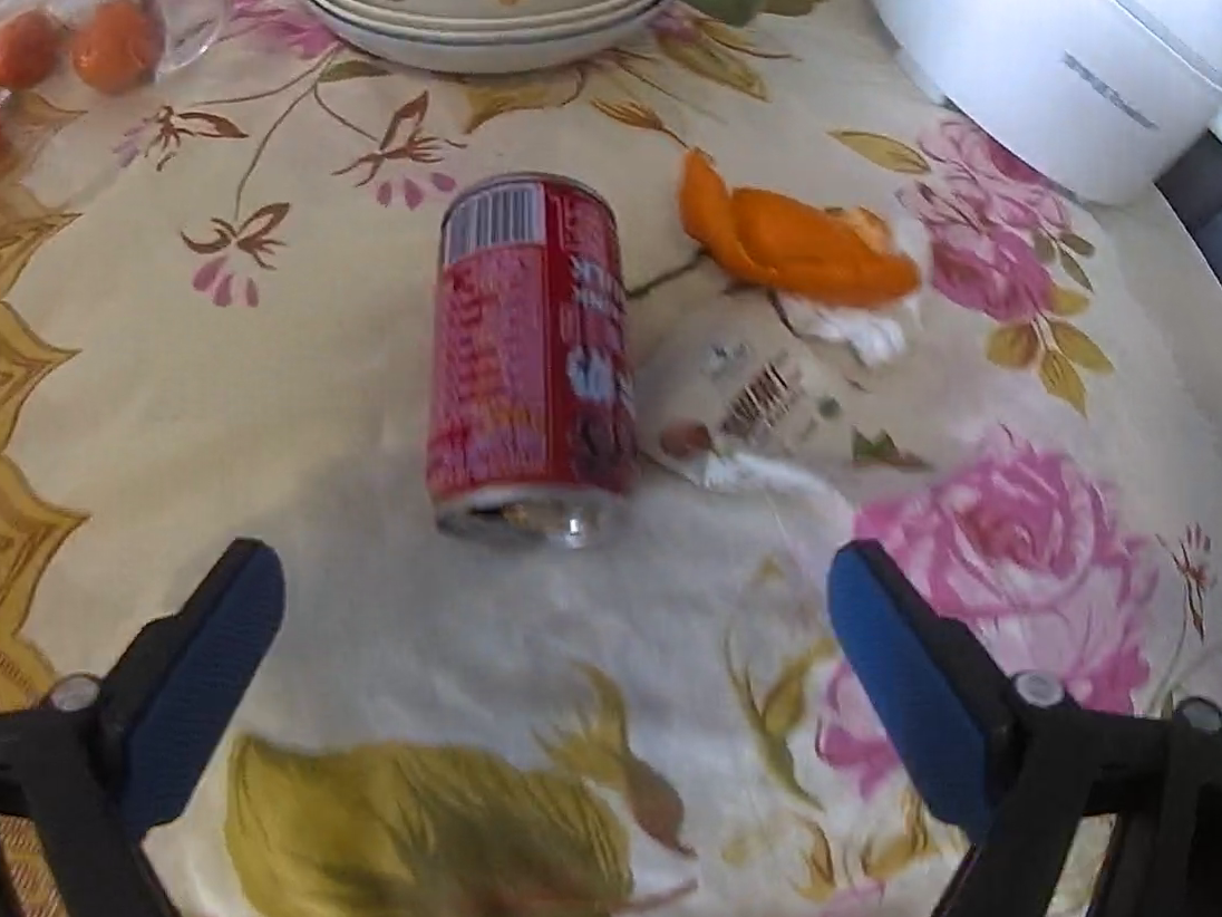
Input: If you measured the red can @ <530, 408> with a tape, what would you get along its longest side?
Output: It comes to about 9.3 cm.
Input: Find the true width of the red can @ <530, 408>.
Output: Maybe 4.5 cm.
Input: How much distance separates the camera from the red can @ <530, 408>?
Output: It's about 14.7 cm away.
